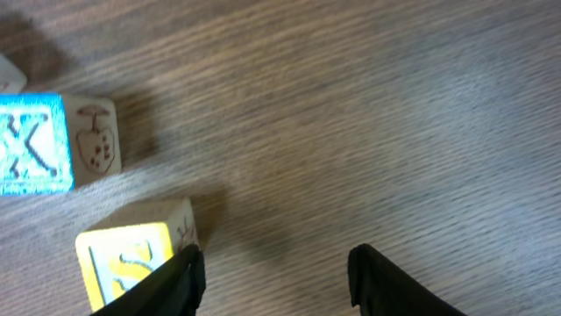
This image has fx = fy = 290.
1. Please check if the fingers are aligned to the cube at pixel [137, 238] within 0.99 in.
Nope.
